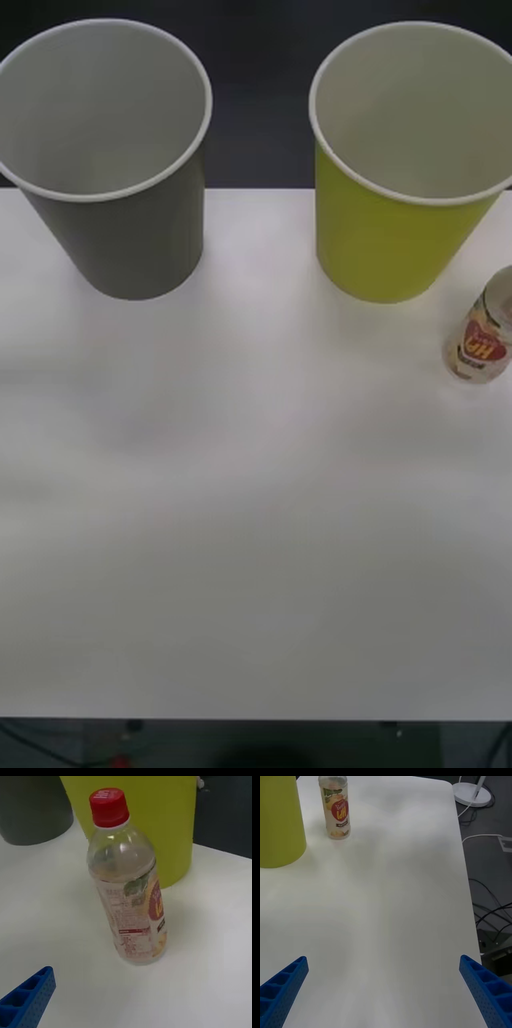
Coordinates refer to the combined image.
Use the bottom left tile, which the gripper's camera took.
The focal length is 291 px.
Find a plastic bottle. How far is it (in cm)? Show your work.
Pixel: (127, 879)
Edge pixels: (96, 886), (156, 865)
Apparent size = √((156 - 96)² + (886 - 865)²) = 64 px
Physical size ≈ 6.2 cm
Depth = focal length × physical size / apparent size = 291 × 6.2 / 64 = 28.2 cm
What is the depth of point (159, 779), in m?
0.325
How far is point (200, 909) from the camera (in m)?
0.419
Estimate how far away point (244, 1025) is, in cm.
29.7
